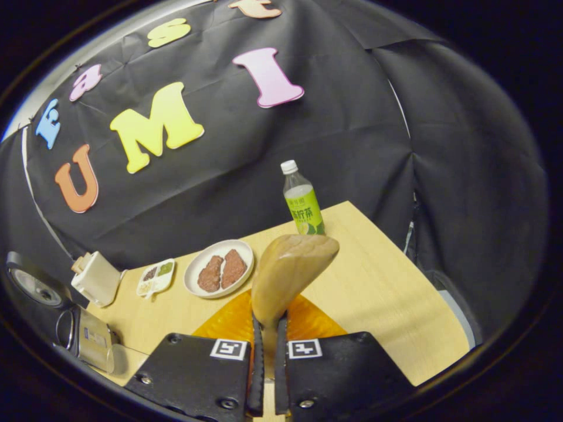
Find the distance between the wooden spoon located at <287, 275> and the camera. In inches, please. Digits only. 3.2
What's nearer the camera in this picture, the bottle located at <304, 202> or the point at <341, 280>? point at <341, 280>
The point at <356, 150> to the bottle located at <304, 202>, how far, in inches? Digits only. 16.6
